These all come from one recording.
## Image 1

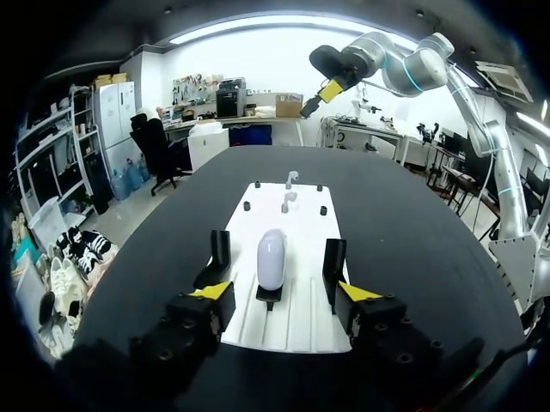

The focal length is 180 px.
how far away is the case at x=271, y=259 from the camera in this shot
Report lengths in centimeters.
14.1 centimetres.

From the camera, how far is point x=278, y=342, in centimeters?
12.6 centimetres.

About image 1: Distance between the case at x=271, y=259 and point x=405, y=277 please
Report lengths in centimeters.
17.4 centimetres.

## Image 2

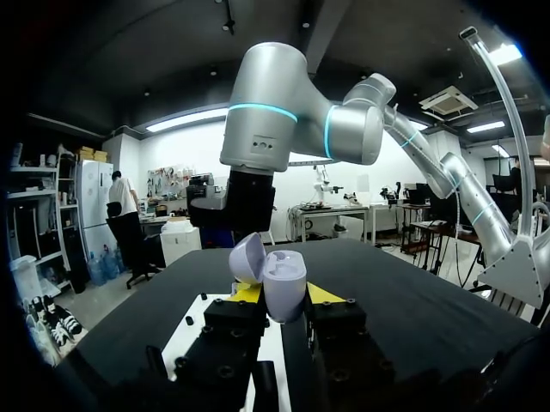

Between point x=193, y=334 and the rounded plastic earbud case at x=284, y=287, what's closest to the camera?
The rounded plastic earbud case at x=284, y=287.

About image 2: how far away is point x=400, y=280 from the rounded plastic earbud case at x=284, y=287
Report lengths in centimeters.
35.3 centimetres.

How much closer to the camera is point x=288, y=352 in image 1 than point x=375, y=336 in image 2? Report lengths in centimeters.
6.2 centimetres.

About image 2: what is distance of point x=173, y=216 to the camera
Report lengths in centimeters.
267.7 centimetres.

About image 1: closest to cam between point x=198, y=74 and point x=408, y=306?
Point x=408, y=306.

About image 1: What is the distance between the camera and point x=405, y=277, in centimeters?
18.6 centimetres.

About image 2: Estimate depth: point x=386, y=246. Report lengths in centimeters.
287.1 centimetres.

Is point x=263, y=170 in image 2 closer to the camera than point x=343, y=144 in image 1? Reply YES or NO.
YES.

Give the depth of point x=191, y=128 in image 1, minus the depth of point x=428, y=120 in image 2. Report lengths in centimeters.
-36.3 centimetres.

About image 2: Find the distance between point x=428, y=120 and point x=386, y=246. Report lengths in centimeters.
304.2 centimetres.

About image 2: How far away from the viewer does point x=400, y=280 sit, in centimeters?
32.4 centimetres.

